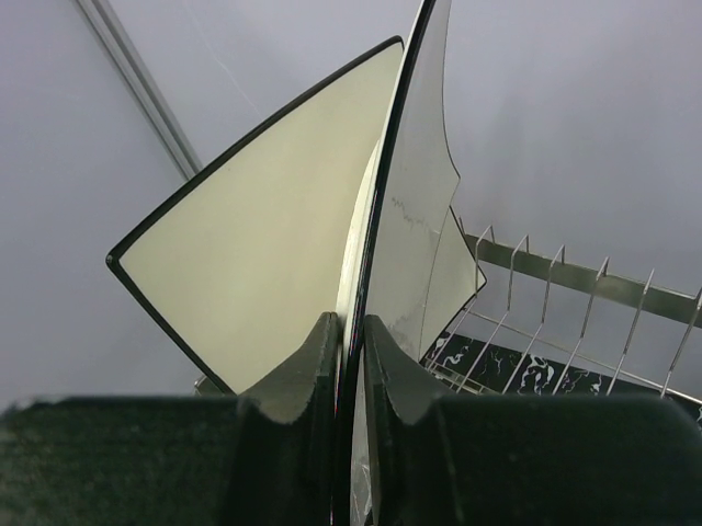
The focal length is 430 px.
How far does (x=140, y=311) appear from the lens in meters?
0.72

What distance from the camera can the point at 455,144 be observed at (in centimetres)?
46.5

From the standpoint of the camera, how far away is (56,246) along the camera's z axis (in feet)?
1.95

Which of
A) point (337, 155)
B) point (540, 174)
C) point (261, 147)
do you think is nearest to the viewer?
point (261, 147)

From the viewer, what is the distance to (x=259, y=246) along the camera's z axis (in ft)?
0.73

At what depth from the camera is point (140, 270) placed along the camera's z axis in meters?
0.18

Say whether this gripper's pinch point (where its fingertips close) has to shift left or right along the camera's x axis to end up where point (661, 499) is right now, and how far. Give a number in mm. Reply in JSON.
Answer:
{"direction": "right", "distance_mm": 23}

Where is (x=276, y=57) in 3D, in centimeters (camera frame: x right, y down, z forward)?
(-9.2, -24.6, 49.8)

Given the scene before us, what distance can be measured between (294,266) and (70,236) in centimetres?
52.5

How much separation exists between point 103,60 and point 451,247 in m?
0.57

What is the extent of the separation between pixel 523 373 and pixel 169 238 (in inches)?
24.29

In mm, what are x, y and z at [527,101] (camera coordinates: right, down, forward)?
(159, -155, 396)

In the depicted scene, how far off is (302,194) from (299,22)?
0.31m

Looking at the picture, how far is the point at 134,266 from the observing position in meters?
0.17

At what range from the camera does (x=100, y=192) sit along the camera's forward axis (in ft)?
2.06

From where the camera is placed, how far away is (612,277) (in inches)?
11.74

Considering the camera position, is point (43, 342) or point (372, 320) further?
point (43, 342)

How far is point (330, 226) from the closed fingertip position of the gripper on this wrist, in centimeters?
11.4

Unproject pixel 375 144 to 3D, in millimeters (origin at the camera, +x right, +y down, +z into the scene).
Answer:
(13, -78, 270)

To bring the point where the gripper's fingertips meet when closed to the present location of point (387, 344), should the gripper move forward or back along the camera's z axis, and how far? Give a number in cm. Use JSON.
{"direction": "back", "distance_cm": 3.9}

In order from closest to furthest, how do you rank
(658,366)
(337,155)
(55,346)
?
(337,155)
(658,366)
(55,346)

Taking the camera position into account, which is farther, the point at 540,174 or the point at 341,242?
the point at 540,174

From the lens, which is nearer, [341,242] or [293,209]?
[293,209]

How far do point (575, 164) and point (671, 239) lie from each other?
124mm

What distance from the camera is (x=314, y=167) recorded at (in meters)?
0.24

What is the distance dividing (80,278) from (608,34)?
27.66 inches

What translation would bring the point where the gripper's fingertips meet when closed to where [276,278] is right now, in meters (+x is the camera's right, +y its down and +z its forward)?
(-0.041, -0.013, 0.084)
